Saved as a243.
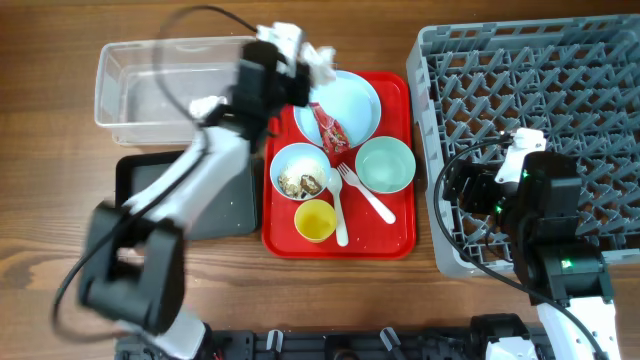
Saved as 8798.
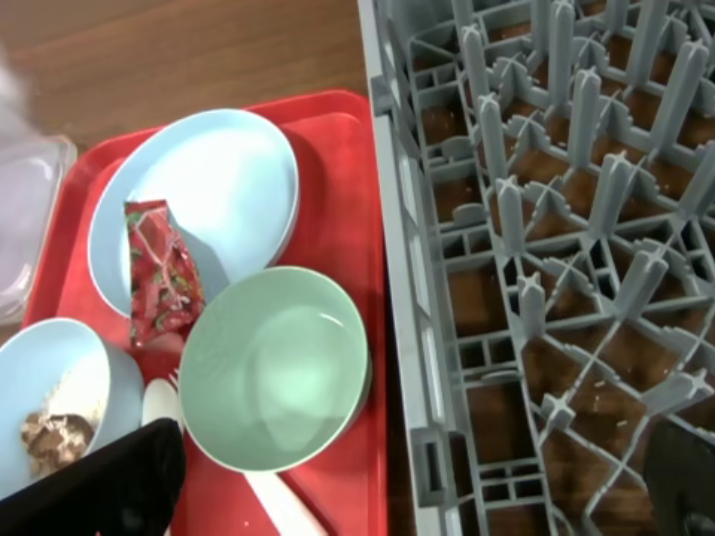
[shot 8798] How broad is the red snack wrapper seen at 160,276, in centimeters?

4.7 centimeters.

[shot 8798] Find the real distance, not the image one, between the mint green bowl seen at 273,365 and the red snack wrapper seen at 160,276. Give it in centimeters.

10.7 centimeters.

